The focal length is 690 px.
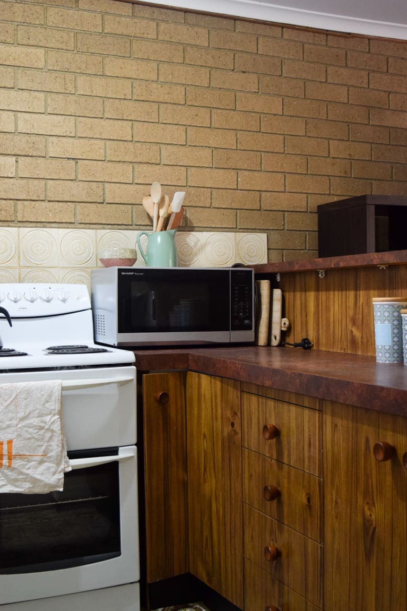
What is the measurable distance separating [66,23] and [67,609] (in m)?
2.38

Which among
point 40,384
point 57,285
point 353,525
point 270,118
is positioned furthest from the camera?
point 270,118

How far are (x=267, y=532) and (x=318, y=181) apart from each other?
2.15 meters

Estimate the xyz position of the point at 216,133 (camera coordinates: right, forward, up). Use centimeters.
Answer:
(6, 338, 83)

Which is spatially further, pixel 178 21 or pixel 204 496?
pixel 178 21

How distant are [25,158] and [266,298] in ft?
3.90

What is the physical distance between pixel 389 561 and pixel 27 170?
2240mm

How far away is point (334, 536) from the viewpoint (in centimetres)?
161

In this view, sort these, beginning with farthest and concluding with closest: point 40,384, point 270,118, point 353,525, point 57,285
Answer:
point 270,118, point 57,285, point 40,384, point 353,525

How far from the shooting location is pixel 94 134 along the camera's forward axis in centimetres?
313

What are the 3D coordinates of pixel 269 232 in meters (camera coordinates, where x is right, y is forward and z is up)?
(0.33, 3.50, 0.37)

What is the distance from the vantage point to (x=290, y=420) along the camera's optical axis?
1813 millimetres

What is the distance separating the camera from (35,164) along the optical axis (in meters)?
3.01

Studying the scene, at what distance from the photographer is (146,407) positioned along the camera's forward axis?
7.88 feet

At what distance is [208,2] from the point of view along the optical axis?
11.0ft

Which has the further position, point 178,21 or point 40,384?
point 178,21

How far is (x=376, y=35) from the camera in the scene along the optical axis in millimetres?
3739

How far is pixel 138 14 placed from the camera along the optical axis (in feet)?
10.6

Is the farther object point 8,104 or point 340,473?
point 8,104

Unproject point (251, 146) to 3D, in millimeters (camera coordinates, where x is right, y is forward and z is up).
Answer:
(240, 3456, 787)

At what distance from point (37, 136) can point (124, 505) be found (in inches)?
64.0

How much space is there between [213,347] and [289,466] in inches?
42.1

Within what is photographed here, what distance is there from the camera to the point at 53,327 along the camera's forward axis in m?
2.89
